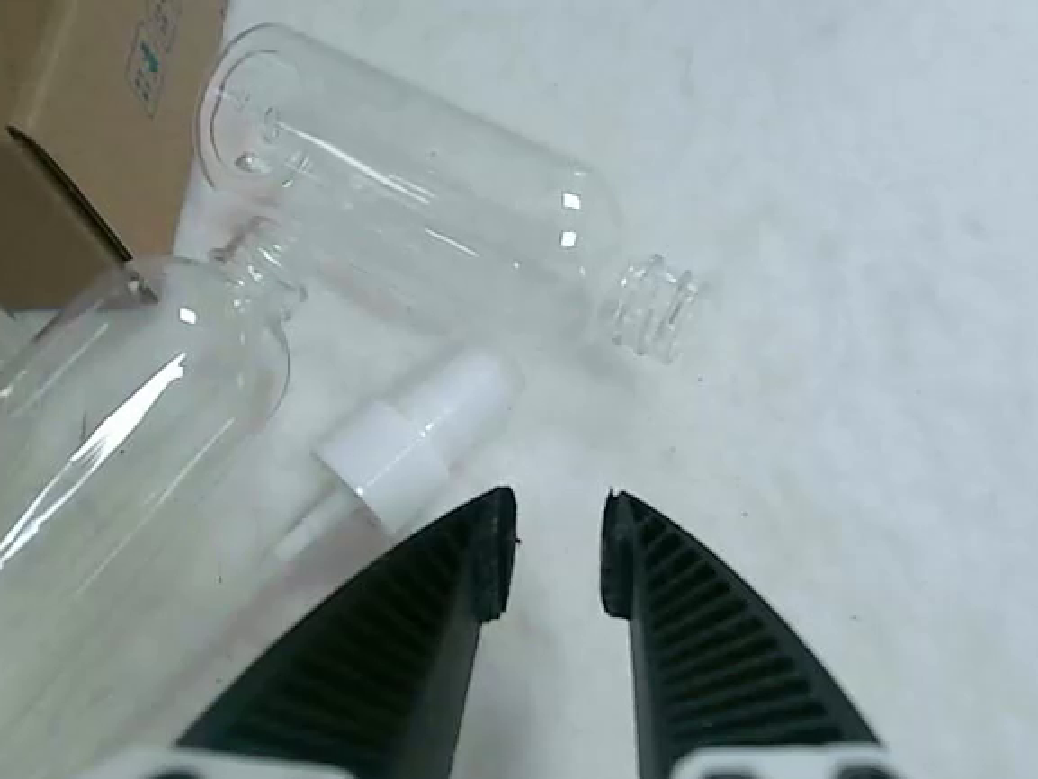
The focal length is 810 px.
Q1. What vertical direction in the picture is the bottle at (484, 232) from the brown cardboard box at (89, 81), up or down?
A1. down

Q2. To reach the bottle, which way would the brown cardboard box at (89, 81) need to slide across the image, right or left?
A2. right

